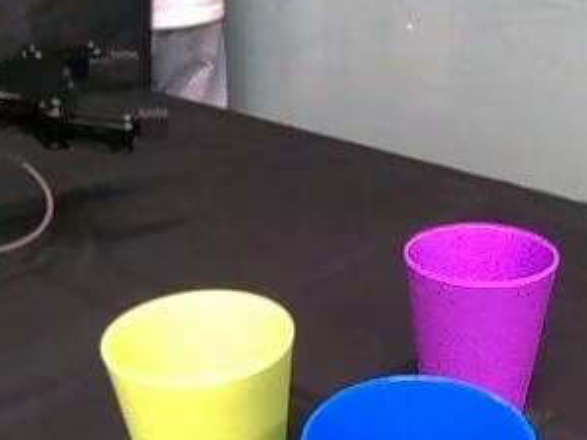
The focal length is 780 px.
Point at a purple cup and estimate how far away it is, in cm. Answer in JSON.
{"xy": [465, 328], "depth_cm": 30.7}
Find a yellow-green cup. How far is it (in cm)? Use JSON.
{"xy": [197, 361], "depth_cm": 29.1}
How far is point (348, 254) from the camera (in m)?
0.524
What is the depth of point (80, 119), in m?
0.477
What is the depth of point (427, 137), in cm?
104.8
